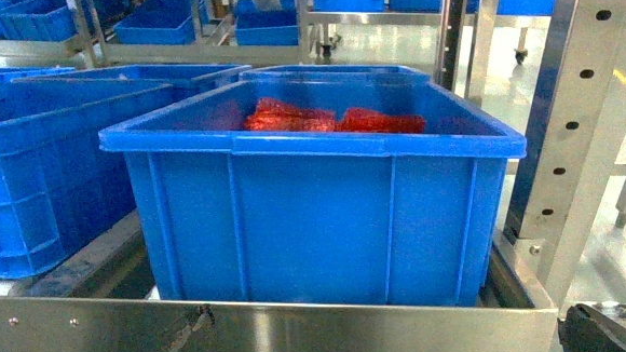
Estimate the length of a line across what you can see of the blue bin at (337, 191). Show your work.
Actual size ≈ 31.5 cm
Edge pixels: (134, 188), (500, 194)
Size in pixels = sqrt((500 - 134)^2 + (194 - 188)^2) = 366 px
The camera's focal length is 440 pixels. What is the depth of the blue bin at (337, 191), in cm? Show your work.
Depth = focal length * actual size / size in pixels = 440 * 31.5 / 366 = 37.9 cm
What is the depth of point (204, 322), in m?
0.094
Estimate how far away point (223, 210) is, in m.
0.378
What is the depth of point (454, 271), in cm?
39.8
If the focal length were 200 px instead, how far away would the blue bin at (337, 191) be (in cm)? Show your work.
Depth = focal length * actual size / size in pixels = 200 * 31.5 / 366 = 17.2 cm
